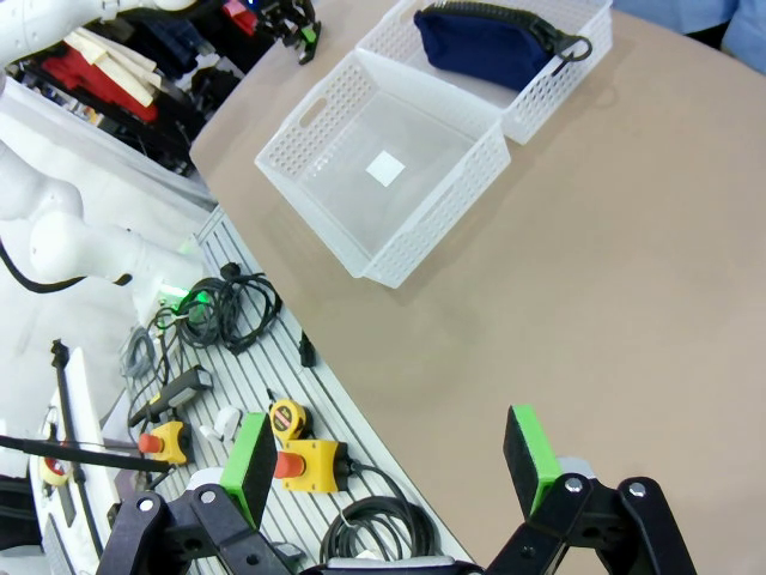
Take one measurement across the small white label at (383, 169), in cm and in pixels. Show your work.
True size: about 3.7 cm
Endpoints: (376, 179), (394, 157)
Apparent size = sqrt((394 - 376)^2 + (179 - 157)^2) = 28 px
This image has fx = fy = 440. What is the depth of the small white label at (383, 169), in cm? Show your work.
Depth = focal length * true size / apparent size = 440 * 3.7 / 28 = 58.1 cm
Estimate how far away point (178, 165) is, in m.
2.36
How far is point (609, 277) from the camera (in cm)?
36.0
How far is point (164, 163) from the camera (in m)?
2.31
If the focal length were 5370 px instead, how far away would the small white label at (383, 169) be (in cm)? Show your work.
Depth = focal length * true size / apparent size = 5370 * 3.7 / 28 = 709.6 cm
